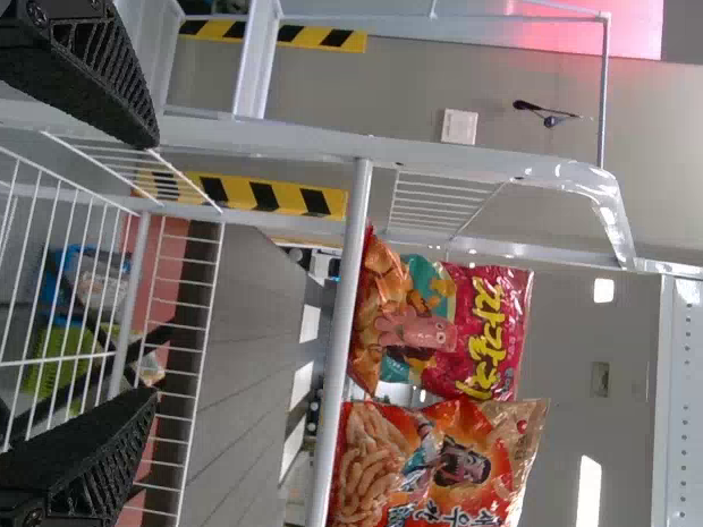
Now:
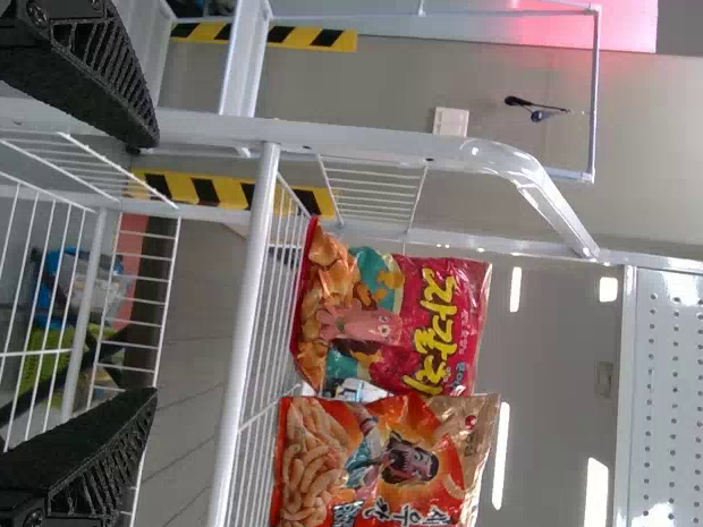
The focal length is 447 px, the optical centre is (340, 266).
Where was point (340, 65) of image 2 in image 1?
[349, 65]
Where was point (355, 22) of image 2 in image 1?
[366, 22]
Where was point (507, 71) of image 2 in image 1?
[515, 76]
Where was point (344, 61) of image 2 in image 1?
[352, 62]
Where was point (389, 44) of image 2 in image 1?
[398, 46]
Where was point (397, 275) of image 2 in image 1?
moved
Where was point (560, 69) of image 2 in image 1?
[569, 74]
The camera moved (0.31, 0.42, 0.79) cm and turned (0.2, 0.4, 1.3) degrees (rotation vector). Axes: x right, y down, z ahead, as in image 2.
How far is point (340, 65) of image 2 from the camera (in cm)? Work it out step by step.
Same point in image 1: (349, 65)
Lens distortion: small
Corrected for the turn = (349, 65) rotated by (-0.2, -0.4, -1.3) degrees = (341, 67)
Disparity in y = 67 - 65 = 2 px, too small to triangulate
Depth by eye ≈ 165.1 cm
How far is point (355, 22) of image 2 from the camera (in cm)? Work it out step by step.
Same point in image 1: (366, 22)
Lens distortion: small
Corrected for the turn = (366, 22) rotated by (-0.2, -0.4, -1.3) degrees = (357, 24)
Disparity in x = 357 - 355 = 2 px, too small to triangulate
Depth by eye ≈ 166.5 cm
